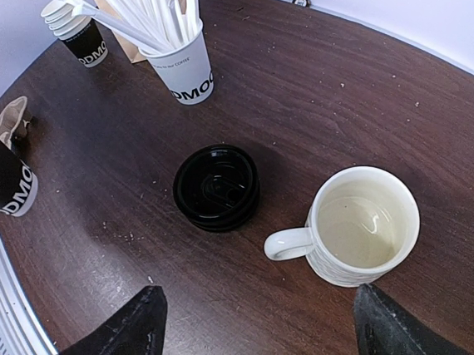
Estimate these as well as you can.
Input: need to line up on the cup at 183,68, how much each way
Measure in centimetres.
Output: Left 9.3 cm / up 5.0 cm.
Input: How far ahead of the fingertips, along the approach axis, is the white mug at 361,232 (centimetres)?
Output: About 15.5 cm.
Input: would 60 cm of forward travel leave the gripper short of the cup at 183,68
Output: No.
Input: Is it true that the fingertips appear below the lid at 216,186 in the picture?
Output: Yes.
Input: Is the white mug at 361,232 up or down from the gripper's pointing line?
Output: Down.
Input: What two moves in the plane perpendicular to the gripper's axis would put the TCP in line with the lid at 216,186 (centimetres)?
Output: Left 4.3 cm / down 6.4 cm.
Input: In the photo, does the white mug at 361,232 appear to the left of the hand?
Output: No.
